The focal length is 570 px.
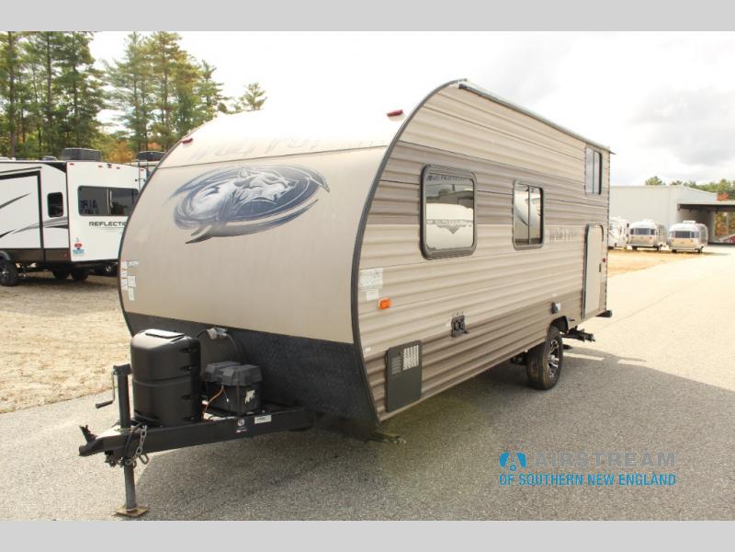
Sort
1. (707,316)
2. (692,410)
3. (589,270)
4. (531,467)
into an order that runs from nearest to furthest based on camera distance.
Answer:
(531,467), (692,410), (589,270), (707,316)

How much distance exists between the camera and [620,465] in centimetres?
464

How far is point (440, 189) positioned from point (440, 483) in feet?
7.33

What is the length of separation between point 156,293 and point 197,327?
559mm

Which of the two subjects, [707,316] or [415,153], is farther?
[707,316]

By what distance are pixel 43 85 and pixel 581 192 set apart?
37649 millimetres

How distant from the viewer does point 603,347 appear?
9031mm

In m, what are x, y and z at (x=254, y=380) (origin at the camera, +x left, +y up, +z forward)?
(0.79, -0.74, 3.99)

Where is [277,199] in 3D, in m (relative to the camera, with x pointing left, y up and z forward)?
(0.65, 0.55, 4.07)

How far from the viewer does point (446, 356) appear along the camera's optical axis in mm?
4570

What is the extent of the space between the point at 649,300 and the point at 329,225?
13061 mm

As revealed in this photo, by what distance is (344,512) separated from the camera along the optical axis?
3809 mm

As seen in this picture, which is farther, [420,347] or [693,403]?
[693,403]

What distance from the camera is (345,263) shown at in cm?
358

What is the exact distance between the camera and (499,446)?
4980 millimetres

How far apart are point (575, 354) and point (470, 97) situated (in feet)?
17.1

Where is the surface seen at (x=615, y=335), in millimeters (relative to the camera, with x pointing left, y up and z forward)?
(-4364, -1045, 9984)

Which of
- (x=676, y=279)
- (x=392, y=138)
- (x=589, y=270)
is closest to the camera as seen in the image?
(x=392, y=138)

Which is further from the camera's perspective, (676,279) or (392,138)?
(676,279)

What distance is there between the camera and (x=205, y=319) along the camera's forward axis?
14.7ft

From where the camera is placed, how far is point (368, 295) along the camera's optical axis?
368 centimetres

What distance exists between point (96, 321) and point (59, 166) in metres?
5.11

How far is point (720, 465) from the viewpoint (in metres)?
4.66
